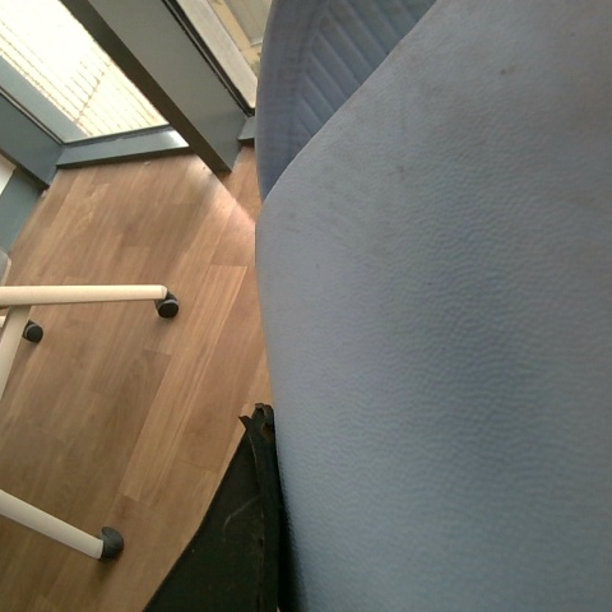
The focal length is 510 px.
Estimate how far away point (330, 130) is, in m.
0.082
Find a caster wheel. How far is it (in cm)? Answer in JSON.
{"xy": [111, 538], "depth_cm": 86.0}
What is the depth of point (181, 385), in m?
0.980
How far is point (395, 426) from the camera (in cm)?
6.7
